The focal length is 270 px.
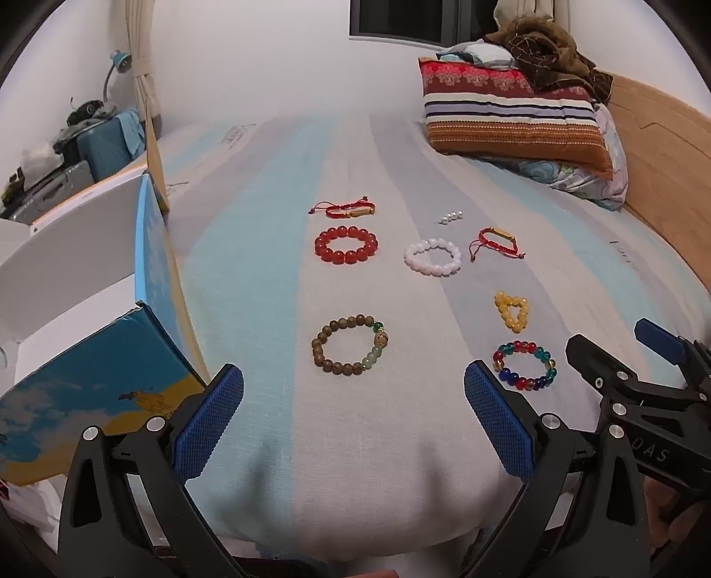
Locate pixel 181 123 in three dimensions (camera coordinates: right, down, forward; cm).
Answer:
(-85.9, -84.0, 96.6)

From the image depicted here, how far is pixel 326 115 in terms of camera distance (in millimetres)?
1004

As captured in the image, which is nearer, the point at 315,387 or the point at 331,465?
the point at 331,465

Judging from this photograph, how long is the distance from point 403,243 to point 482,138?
0.65 meters

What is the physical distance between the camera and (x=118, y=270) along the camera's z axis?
0.25m

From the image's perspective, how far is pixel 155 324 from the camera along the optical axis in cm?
10.5

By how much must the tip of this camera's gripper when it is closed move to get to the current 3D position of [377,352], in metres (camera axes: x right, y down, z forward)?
(0.019, 0.013, 0.083)

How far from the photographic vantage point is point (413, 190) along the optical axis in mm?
482

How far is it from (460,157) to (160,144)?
1.21m

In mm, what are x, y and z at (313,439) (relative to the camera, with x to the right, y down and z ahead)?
(-27, 99, 164)

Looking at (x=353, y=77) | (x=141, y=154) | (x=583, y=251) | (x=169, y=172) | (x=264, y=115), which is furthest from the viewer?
(x=264, y=115)

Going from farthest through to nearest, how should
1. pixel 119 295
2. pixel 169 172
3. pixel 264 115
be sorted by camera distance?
pixel 264 115 → pixel 169 172 → pixel 119 295

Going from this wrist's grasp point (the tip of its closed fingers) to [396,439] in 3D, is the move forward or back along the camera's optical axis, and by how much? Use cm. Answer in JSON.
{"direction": "forward", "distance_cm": 3.6}

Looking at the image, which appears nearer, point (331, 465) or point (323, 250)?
point (331, 465)

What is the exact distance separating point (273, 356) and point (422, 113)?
128.2 cm

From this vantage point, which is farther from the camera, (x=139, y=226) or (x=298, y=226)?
(x=298, y=226)

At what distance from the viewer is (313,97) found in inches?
38.89

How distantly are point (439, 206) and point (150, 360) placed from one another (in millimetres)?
439

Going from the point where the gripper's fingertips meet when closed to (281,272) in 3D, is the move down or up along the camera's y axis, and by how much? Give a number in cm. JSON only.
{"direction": "up", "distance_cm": 5.6}

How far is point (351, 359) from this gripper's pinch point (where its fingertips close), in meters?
0.08

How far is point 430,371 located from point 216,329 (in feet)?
0.62

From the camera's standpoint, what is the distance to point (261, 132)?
0.86 m

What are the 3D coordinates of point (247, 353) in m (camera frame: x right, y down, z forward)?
(-0.088, 0.051, 0.210)

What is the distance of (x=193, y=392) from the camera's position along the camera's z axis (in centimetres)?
14.9

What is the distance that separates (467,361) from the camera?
0.696 feet

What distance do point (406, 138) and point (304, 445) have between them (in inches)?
37.82

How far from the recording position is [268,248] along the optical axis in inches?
12.34
